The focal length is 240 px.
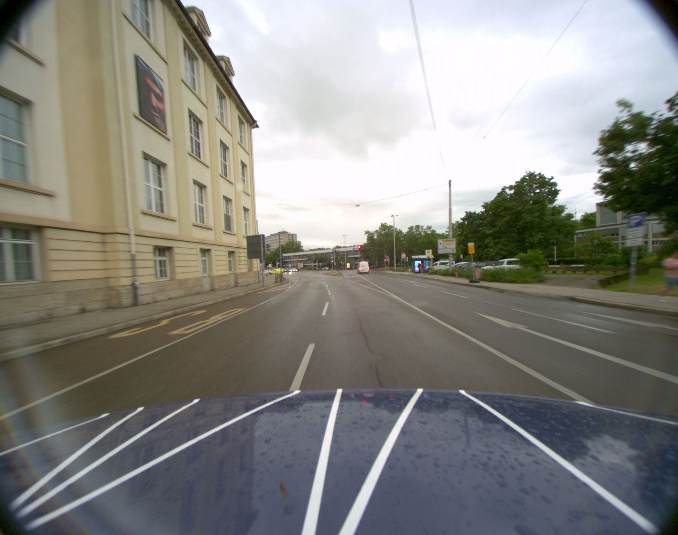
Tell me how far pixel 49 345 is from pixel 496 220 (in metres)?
63.6

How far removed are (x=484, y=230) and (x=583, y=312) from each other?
5132cm

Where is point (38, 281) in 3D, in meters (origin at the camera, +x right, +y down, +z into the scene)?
(-10.68, 0.39, 8.43)

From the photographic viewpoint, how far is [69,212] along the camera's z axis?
927 cm

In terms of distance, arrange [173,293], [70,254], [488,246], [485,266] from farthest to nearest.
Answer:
[488,246] > [485,266] > [173,293] > [70,254]

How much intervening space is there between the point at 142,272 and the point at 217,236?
7683mm

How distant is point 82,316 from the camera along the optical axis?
9378 millimetres

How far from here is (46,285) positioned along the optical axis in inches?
333

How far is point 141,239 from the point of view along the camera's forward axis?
1172 cm

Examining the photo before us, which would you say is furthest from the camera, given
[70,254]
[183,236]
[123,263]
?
[183,236]

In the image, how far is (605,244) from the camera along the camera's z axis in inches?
1430

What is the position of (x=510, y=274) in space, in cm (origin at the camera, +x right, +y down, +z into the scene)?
(1194, 30, 1668)

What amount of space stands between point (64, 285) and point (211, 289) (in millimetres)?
9119

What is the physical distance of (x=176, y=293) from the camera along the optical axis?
13.8m

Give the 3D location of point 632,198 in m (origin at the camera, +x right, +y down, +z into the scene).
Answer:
(18.57, -4.53, 15.13)

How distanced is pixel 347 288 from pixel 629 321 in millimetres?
13699

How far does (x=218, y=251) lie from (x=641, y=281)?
25592 mm

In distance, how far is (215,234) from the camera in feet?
60.9

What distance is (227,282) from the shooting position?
65.4 feet

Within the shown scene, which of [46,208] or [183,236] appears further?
[183,236]

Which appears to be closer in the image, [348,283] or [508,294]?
[508,294]

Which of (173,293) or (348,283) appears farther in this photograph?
(348,283)

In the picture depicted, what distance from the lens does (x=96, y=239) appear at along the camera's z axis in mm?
10169
